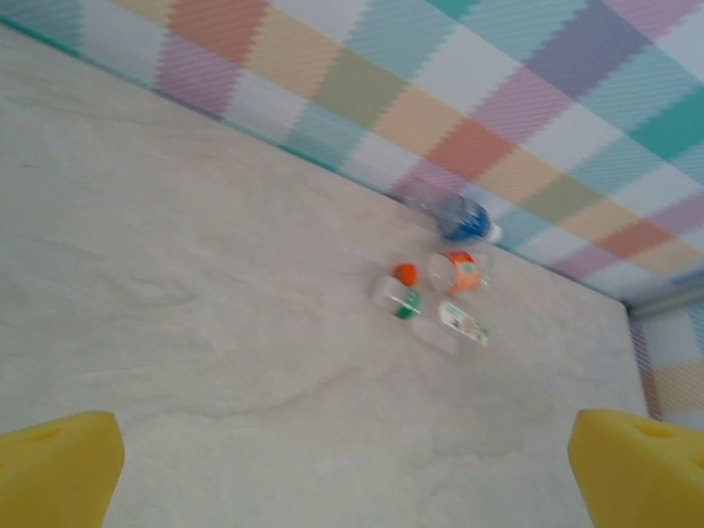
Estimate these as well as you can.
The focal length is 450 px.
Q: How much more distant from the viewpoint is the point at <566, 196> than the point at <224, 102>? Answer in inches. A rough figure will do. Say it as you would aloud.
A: Four inches
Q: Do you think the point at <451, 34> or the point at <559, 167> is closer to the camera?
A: The point at <451, 34>
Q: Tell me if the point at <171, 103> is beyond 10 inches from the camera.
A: Yes
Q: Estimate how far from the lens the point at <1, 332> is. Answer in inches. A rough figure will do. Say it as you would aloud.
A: Fifteen inches
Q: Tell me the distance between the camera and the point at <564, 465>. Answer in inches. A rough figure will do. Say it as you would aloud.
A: Twenty-five inches
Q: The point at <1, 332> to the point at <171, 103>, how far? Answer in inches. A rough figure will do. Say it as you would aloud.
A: Thirteen inches
